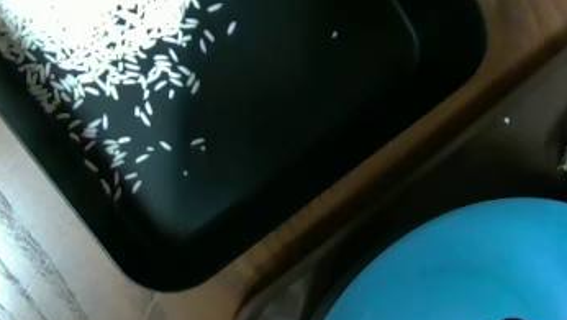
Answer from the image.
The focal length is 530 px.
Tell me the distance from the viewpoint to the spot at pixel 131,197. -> 239 mm.
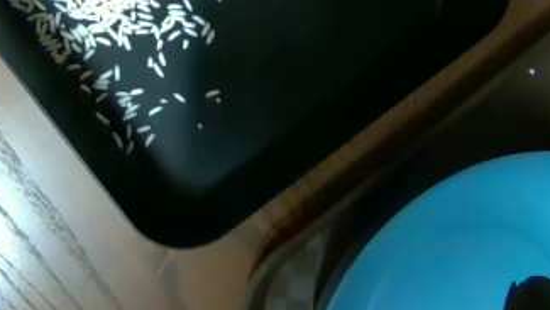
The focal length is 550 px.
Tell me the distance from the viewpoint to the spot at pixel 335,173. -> 267 mm.
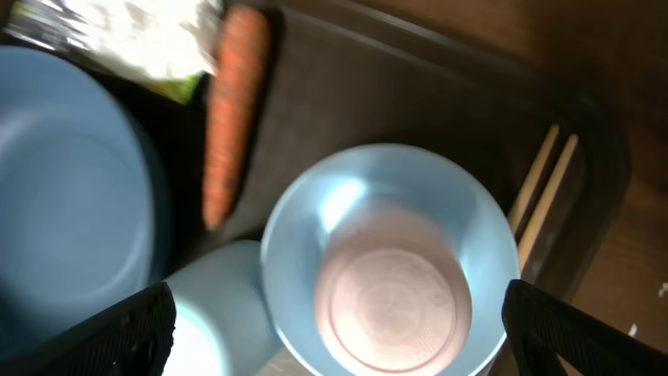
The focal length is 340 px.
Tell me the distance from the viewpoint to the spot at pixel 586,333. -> 66 mm.
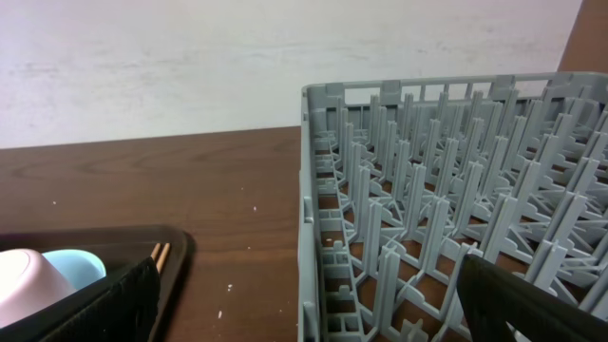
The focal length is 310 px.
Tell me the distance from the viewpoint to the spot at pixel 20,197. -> 450 mm.
